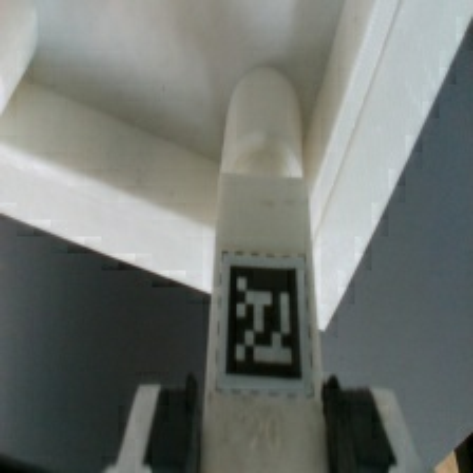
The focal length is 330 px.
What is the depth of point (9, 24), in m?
0.122
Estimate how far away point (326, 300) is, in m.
0.157
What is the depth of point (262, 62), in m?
0.136
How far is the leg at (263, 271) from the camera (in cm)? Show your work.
Real size ≈ 2.4 cm
Edges: (214, 271), (311, 271)
Apparent size = 311 − 214 = 97 px
Depth = focal length × real size ÷ apparent size = 330 × 2.4 ÷ 97 = 8.2 cm
